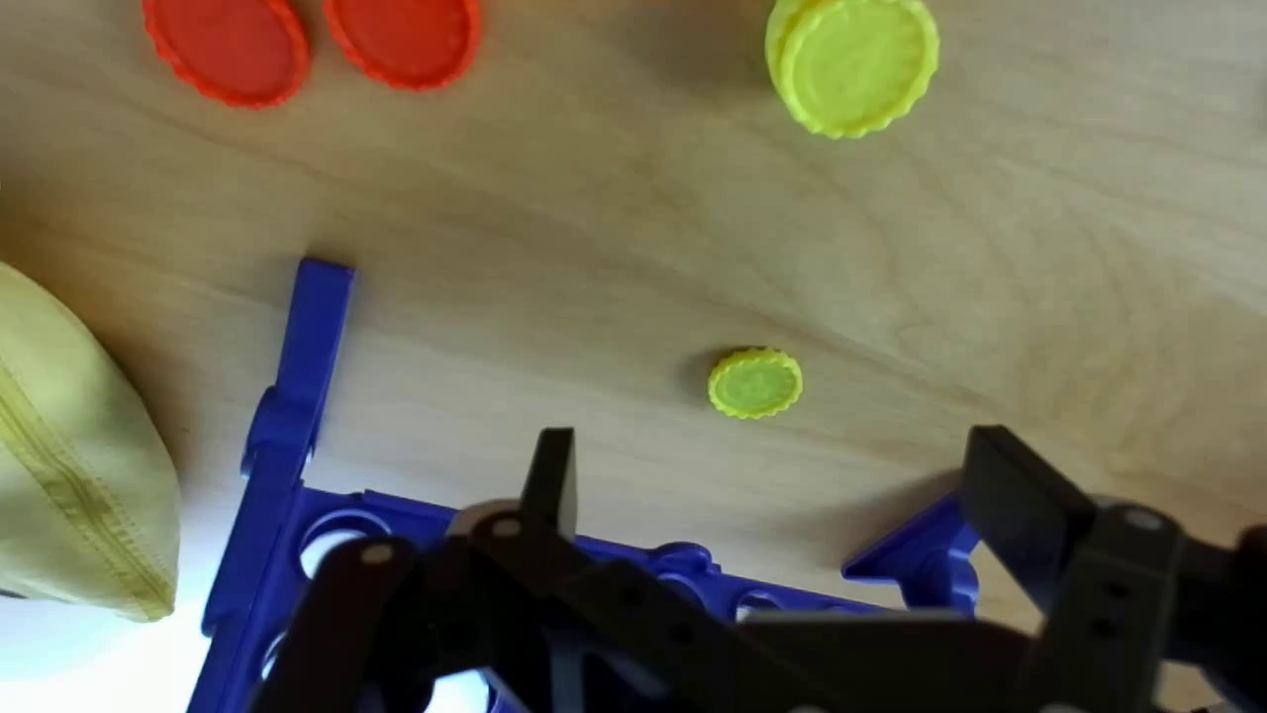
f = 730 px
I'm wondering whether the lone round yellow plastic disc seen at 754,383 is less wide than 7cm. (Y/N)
Y
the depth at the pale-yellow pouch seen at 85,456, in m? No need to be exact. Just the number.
0.24
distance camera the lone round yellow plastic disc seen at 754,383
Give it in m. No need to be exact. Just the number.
0.25
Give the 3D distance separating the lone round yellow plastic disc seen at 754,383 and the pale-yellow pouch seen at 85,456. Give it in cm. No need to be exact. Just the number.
22
